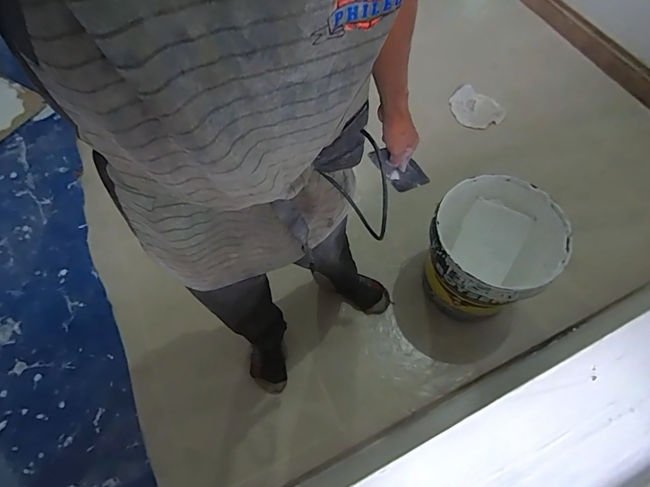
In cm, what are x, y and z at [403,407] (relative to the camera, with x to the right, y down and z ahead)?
(20.7, 43.4, 106.3)

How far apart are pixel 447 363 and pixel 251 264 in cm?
76.3

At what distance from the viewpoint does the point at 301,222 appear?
19.07 inches

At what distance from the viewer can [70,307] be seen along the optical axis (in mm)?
1241

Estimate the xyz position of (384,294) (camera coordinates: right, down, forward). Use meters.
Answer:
(0.180, 0.154, 1.209)

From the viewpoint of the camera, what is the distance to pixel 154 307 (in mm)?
1240

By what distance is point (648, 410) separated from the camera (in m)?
0.32

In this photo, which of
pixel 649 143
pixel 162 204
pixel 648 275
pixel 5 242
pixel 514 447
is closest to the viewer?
pixel 514 447

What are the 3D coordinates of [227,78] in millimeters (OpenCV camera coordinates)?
(-59, -99, 241)

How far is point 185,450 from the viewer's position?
100.9cm

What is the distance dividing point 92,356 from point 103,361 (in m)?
0.04

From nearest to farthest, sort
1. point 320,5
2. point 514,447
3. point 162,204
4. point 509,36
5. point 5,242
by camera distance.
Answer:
point 320,5, point 514,447, point 162,204, point 5,242, point 509,36

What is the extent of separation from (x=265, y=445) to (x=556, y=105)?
5.370 feet

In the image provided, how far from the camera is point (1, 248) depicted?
4.384 feet

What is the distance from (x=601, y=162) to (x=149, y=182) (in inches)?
65.93

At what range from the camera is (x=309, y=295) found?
120.0 cm

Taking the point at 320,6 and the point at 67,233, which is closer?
the point at 320,6

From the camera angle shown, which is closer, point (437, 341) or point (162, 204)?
point (162, 204)

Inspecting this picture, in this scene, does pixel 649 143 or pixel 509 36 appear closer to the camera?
pixel 649 143

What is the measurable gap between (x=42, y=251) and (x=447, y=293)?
1.28 meters

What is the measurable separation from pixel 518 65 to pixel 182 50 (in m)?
1.81

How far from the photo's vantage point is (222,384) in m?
1.10

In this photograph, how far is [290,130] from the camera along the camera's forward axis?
1.022ft
